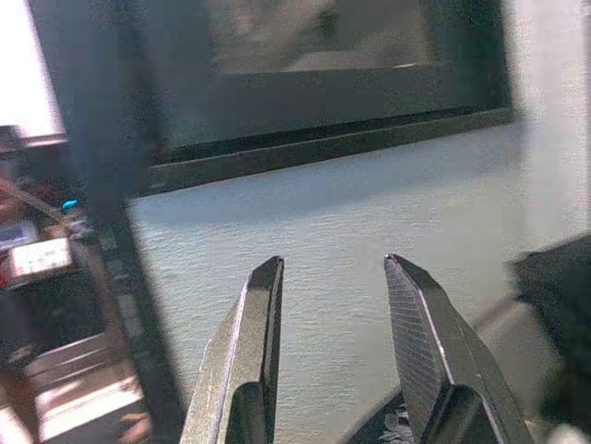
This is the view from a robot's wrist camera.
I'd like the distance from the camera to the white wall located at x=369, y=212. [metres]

0.450 m.

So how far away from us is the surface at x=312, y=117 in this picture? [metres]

0.421 m.

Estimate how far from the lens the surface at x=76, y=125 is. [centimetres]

29.6 cm.

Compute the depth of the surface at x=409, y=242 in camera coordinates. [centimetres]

48.2 cm.

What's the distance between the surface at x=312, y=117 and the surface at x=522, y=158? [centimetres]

37.3 cm.

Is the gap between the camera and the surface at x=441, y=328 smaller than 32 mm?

No.

